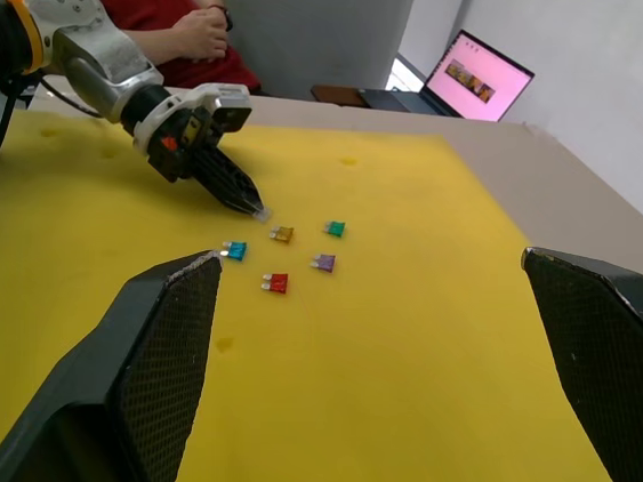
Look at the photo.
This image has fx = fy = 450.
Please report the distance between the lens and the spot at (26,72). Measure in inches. 14.0 inches
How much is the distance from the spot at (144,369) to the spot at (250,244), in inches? 12.2 inches
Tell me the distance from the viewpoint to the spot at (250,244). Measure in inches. 14.7 inches
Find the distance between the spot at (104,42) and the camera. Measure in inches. 14.2 inches
